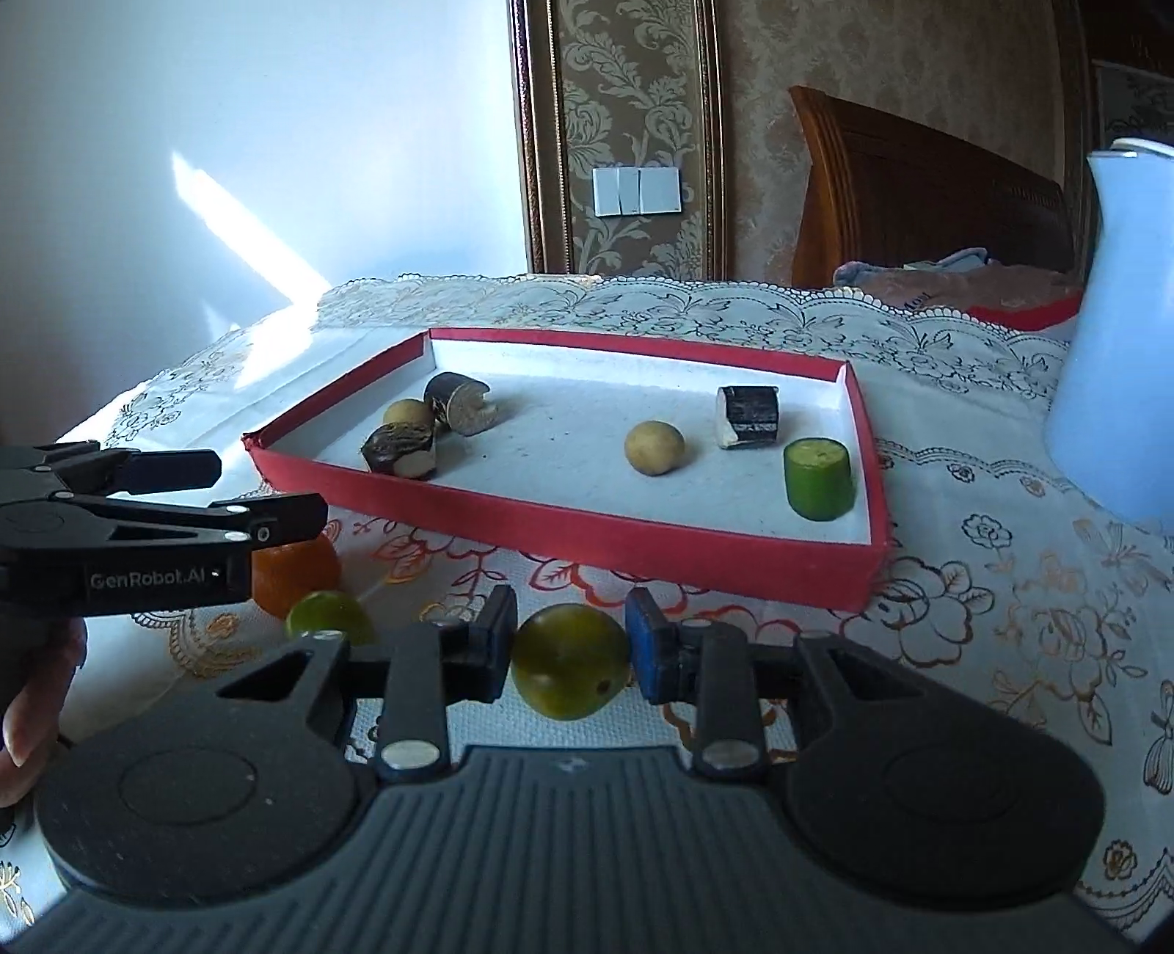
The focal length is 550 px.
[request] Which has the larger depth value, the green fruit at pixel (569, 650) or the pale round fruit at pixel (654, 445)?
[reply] The pale round fruit
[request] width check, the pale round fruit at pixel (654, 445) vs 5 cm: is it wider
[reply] No
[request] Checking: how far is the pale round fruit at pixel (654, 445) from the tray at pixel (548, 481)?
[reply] 5.7 cm
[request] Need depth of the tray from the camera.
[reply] 28.0 cm
